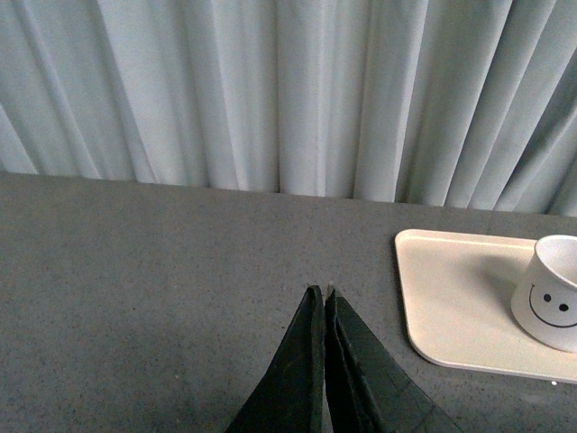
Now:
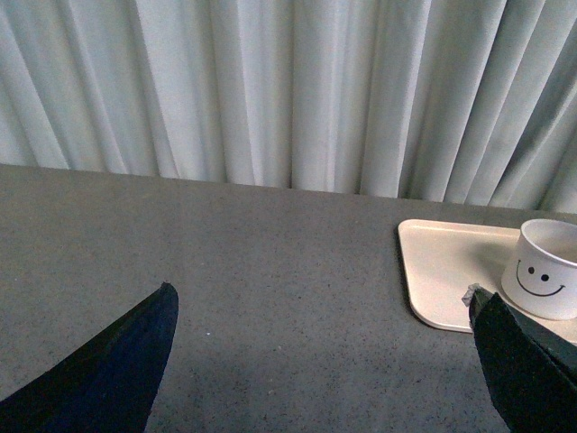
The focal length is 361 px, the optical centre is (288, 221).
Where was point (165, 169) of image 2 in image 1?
[141, 173]
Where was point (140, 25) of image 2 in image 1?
[100, 15]
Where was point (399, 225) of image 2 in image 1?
[397, 236]
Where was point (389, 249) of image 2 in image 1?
[385, 265]
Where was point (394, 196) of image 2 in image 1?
[391, 200]
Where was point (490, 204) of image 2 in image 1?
[496, 208]
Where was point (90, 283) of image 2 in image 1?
[47, 313]
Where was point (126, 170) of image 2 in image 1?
[100, 175]
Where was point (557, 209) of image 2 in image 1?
[569, 213]
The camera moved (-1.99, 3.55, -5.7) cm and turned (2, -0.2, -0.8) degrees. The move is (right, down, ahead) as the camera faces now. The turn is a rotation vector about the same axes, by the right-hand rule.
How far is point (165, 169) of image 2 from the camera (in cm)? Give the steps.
In image 1: (141, 173)
Lens distortion: small
With the camera's turn undone = (141, 173) rotated by (-2, 0.2, 0.8) degrees = (144, 184)
Parallax in x = 144 - 165 = -21 px
Pixels from centre = 144 - 288 = -144 px
Depth = (focal length × move right - pixels from centre × move ahead) / parallax = (361 × (-1.99) - (-144) × (-5.7)) / (-21) = (-718.39 - 820.8) / (-21) = -1539.19 / (-21) = 73.3 cm
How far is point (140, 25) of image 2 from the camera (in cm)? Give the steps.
In image 1: (100, 15)
Lens distortion: small
With the camera's turn undone = (100, 15) rotated by (-2, 0.2, 0.8) degrees = (108, 29)
Parallax in x = 108 - 140 = -32 px
Pixels from centre = 108 - 288 = -180 px
Depth = (focal length × move right - pixels from centre × move ahead) / parallax = (361 × (-1.99) - (-180) × (-5.7)) / (-32) = (-718.39 - 1026) / (-32) = -1744.39 / (-32) = 54.5 cm
